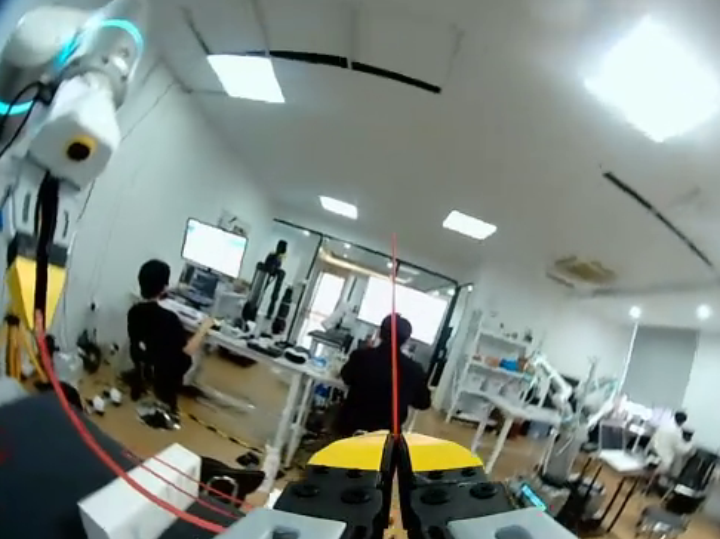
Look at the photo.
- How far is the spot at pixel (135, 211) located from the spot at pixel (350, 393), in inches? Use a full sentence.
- distance from the spot at pixel (135, 211) to the spot at pixel (350, 393) is roughly 103.4in
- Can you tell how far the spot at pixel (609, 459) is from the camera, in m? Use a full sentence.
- The spot at pixel (609, 459) is at a depth of 1.268m.
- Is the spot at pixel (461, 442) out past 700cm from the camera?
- no
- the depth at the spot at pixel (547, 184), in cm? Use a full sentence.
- From the lens, the spot at pixel (547, 184) is about 218.4cm away.
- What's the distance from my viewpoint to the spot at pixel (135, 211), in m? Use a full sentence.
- The spot at pixel (135, 211) appears at a camera distance of 2.438m.
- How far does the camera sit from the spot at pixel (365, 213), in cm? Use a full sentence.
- The range from the camera to the spot at pixel (365, 213) is 488.6cm.
